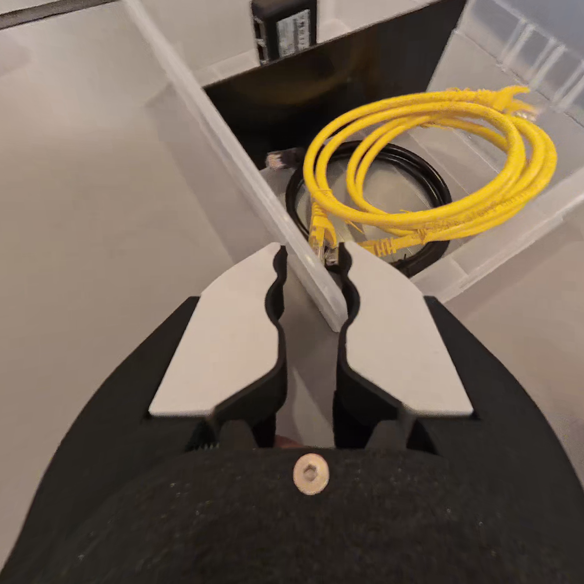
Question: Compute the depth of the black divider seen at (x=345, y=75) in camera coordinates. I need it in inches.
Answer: 6.7 in

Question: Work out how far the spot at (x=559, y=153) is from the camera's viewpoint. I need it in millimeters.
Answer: 181 mm

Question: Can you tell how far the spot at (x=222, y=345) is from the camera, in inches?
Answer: 3.2 in

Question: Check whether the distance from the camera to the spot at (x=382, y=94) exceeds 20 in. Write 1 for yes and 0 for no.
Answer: 0

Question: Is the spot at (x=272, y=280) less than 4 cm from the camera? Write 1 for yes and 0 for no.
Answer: 0

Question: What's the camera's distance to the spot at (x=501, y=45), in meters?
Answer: 0.173 m

